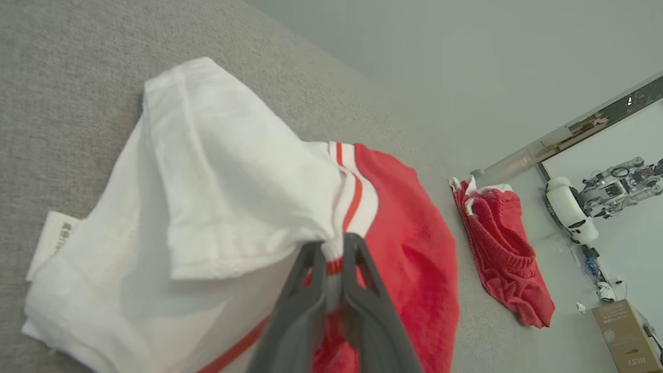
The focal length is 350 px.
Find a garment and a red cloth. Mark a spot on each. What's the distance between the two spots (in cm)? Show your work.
Garment: pixel (158, 246), depth ~ 12.8 cm
Red cloth: pixel (500, 246), depth ~ 35.6 cm
Difference across the image ~ 24.2 cm
Depth difference = 35.6 - 12.8 = 22.8 cm
Distance = sqrt(difference across the image**2 + depth difference**2) = sqrt(24.2**2 + 22.8**2) = 33.2 cm
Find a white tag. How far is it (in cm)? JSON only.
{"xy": [59, 227], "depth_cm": 11.8}
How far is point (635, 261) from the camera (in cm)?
303.8
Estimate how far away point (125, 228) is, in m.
0.130
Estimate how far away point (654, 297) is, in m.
2.895
